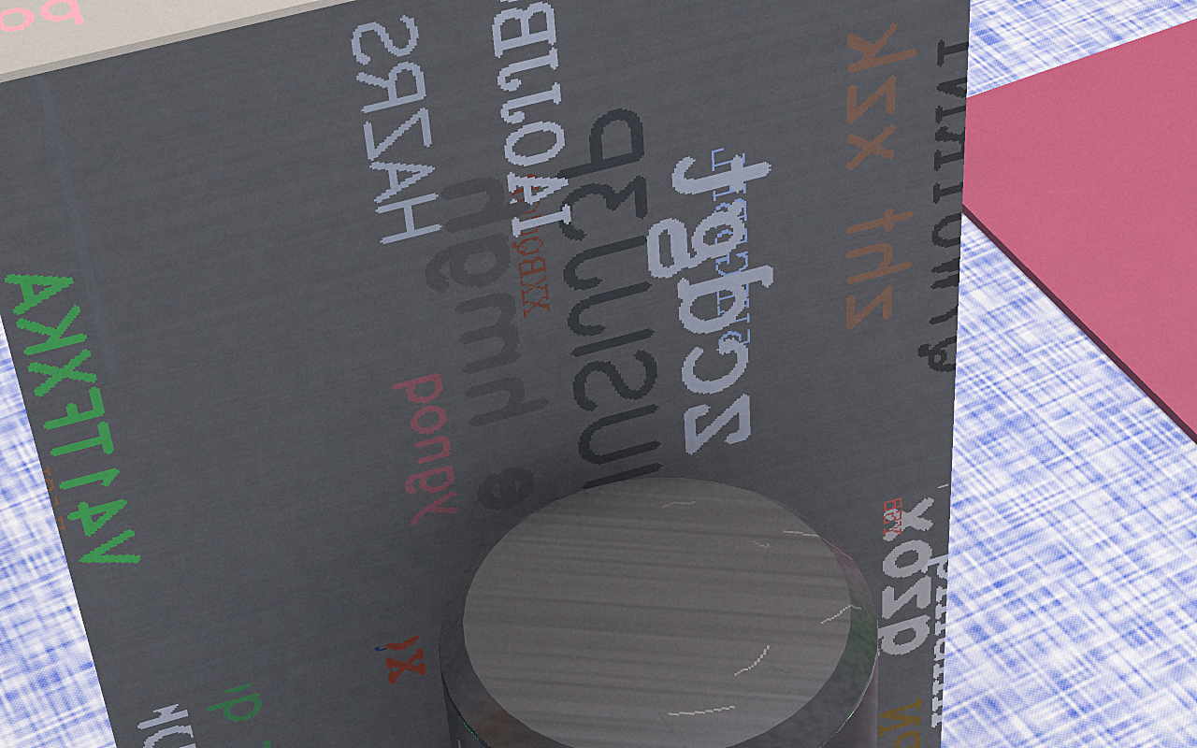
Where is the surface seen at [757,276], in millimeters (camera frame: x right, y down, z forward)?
(25, -15, 418)

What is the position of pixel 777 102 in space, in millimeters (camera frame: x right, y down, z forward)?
(27, -41, 398)

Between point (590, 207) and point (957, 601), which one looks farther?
point (957, 601)

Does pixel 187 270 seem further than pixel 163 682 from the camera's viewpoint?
No

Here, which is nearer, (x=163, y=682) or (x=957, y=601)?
(x=163, y=682)

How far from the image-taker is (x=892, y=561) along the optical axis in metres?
0.471

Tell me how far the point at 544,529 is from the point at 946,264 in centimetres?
8.0

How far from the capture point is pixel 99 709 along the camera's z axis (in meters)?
0.551

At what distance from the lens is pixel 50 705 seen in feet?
1.813

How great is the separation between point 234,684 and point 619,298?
0.093 meters

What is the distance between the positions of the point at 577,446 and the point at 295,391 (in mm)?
51

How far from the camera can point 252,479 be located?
410mm

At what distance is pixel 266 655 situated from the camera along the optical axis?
43.4 centimetres

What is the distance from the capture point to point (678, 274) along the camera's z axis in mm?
413

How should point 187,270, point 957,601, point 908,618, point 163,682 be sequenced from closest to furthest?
1. point 187,270
2. point 163,682
3. point 908,618
4. point 957,601

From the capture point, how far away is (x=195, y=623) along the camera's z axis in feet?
1.393

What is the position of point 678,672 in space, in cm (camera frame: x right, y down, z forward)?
(1.2, 4.4, 38.5)

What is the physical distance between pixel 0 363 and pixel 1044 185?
0.857 ft

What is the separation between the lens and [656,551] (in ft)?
1.325

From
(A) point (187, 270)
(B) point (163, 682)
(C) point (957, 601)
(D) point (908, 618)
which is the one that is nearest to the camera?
(A) point (187, 270)

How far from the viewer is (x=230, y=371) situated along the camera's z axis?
0.395 metres

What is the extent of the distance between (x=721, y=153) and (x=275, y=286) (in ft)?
0.231

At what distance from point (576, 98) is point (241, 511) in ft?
0.282
